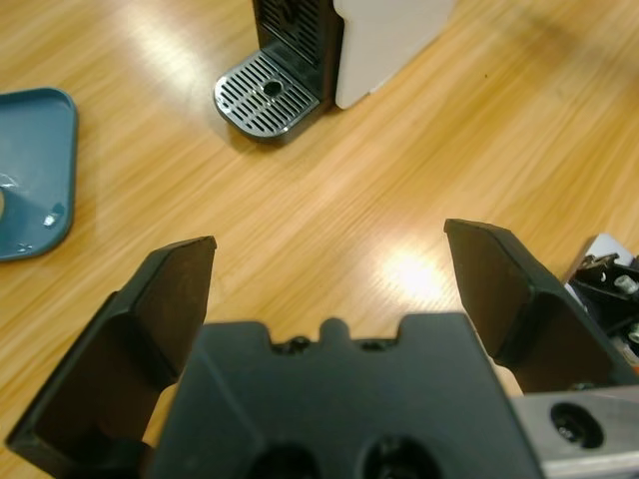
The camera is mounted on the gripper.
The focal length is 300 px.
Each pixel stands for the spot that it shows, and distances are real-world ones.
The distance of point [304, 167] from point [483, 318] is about 24 centimeters.
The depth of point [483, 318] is 9 centimeters.
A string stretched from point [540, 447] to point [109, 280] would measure 29 centimeters.
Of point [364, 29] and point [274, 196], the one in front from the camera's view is point [364, 29].
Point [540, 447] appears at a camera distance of 4 centimeters.
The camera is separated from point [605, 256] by 27 centimeters.
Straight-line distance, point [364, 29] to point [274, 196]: 15 centimeters.
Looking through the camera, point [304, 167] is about 29 centimeters away.
